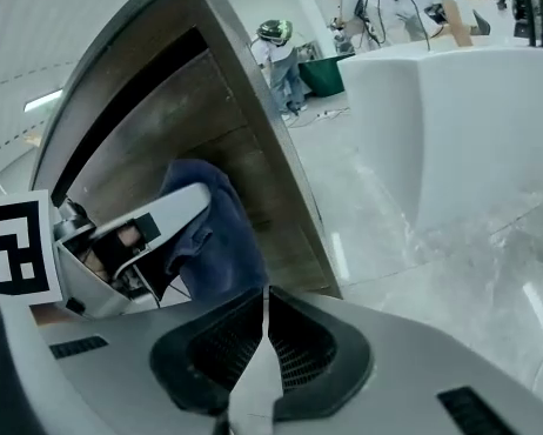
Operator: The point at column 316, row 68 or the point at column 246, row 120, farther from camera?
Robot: The farther one is the point at column 316, row 68.
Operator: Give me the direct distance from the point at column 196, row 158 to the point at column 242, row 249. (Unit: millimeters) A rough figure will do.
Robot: About 113 mm.
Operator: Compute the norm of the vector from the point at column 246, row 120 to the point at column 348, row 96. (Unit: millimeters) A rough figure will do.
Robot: They're about 971 mm apart.
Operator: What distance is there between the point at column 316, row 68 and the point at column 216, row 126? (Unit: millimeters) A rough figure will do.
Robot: Roughly 2962 mm.
